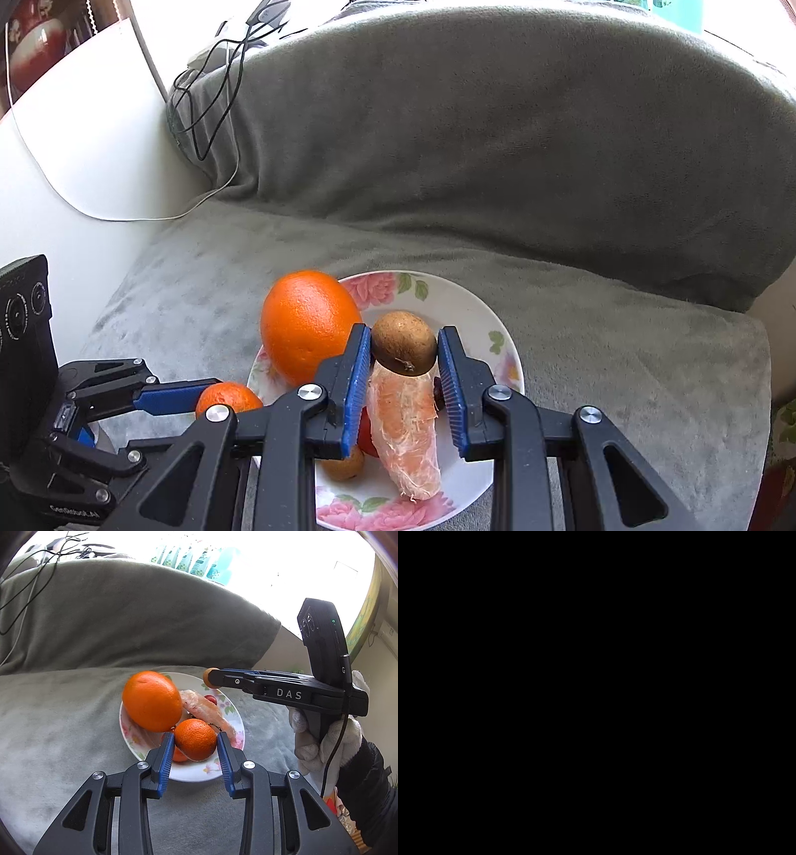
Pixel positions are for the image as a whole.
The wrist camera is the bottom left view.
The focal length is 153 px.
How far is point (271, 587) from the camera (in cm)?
104.1
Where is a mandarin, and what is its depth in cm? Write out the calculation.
Pixel: (195, 739)
Edges: (180, 723), (211, 754)
Apparent size = √((211 − 180)² + (754 − 723)²) = 44 px
Actual size ≈ 3.5 cm
Depth = focal length × actual size / apparent size = 153 × 3.5 / 44 = 12.2 cm
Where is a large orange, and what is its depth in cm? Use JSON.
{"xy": [152, 700], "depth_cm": 15.1}
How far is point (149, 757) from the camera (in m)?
0.09
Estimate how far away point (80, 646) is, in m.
0.22
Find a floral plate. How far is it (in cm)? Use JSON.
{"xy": [231, 710], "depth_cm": 24.9}
